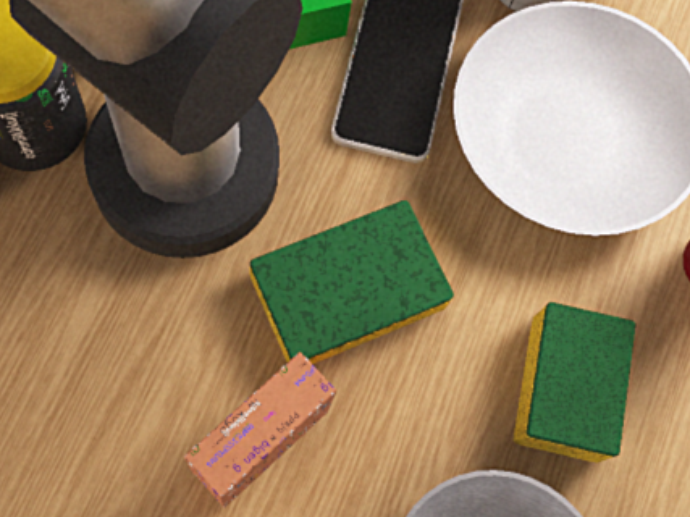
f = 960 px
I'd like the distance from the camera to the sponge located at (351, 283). Around 617 mm.
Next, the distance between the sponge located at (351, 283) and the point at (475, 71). Around 179 mm.
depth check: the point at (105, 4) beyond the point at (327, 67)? No.
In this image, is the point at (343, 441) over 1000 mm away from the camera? No.
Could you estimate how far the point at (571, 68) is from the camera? Around 706 mm.
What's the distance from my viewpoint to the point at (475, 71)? Around 676 mm.
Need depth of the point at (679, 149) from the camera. Around 675 mm.
